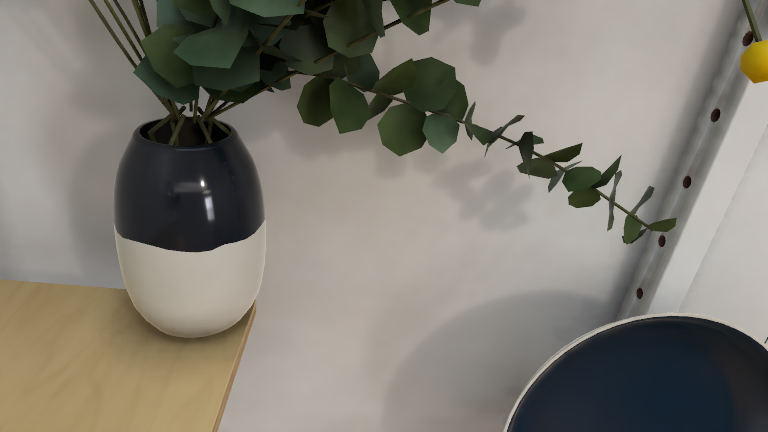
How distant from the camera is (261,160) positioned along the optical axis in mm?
505

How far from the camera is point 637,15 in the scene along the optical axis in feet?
1.465

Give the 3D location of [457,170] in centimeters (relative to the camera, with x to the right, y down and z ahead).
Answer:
(7.4, -4.6, 51.3)

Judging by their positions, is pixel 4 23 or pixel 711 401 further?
pixel 711 401

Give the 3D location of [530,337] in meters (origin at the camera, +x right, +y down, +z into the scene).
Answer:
(0.178, 0.148, 0.618)

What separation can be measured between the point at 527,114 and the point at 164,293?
0.357 meters

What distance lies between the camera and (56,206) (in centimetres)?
52.6

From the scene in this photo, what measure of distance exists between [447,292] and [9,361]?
410mm

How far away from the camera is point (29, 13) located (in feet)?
1.440

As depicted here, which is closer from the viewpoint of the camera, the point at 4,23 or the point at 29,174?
the point at 4,23

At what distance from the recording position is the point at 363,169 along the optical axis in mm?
511

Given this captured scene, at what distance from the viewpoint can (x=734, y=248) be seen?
0.562m

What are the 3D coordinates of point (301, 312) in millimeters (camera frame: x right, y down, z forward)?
(-97, 113, 595)

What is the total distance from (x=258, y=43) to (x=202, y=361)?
258mm

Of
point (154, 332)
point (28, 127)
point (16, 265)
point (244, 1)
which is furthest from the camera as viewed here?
point (16, 265)

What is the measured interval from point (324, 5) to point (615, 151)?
337 millimetres

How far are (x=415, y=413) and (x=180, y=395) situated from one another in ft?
1.244

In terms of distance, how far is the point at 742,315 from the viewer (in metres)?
0.606

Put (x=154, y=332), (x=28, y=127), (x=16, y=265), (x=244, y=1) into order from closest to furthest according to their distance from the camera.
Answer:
(x=244, y=1) < (x=154, y=332) < (x=28, y=127) < (x=16, y=265)

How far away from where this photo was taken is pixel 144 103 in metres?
0.477

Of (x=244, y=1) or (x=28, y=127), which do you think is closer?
(x=244, y=1)

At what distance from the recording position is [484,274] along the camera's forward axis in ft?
1.882

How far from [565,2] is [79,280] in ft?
1.889
